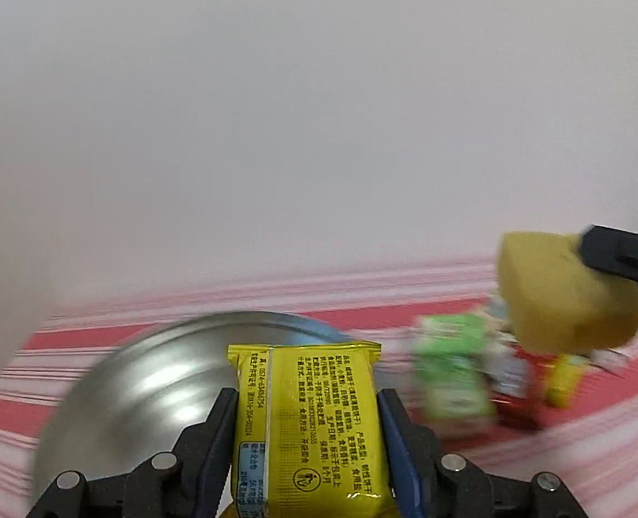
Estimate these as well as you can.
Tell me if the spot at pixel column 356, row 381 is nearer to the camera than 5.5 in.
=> Yes.
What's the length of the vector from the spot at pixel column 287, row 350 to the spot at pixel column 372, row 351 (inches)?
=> That's roughly 1.2 in.
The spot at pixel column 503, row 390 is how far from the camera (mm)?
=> I'd estimate 215 mm.
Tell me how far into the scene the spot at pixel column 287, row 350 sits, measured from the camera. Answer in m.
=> I'd say 0.117 m.
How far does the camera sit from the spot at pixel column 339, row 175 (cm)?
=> Somewhere near 43.7 cm.
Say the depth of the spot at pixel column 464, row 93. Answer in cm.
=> Somewhere near 38.1 cm.
